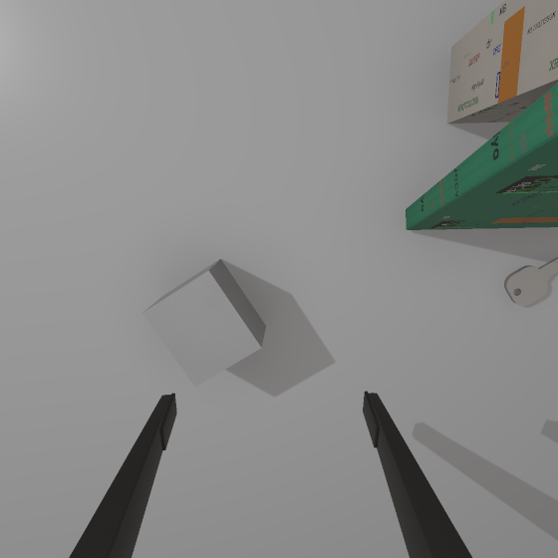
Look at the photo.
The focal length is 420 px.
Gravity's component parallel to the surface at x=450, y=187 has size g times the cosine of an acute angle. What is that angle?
0 deg.
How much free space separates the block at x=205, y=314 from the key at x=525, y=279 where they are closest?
12.7 centimeters.
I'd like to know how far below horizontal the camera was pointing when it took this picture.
77 deg.
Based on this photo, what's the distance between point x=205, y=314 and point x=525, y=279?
16.3 centimeters.
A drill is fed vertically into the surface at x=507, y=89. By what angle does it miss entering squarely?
90 deg.
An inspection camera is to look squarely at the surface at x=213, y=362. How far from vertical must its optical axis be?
0 deg.
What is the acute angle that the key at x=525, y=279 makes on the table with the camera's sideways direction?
34 deg.
